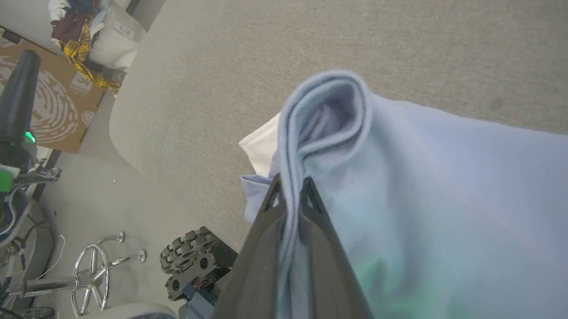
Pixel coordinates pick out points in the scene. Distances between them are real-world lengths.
Input: Give an estimate of the distance between pixel (258,75) and pixel (512,123). No need to be exact.
Output: ~22 centimeters
Input: Out of pixel (258,75) and pixel (120,240), which is closer in?
Output: Pixel (258,75)
Input: Is pixel (485,43) less than 8 centimeters out from the lens? (Y/N)
Output: N
Input: Give me the range from the camera to pixel (446,35). No need to be exact.
Output: ~17 centimeters
Input: What's the depth of pixel (512,123) in this frame? No need to be exact.
Output: ~14 centimeters
Input: So how far away from us is pixel (261,82) in this picture? No need to be exact.
Output: ~24 centimeters
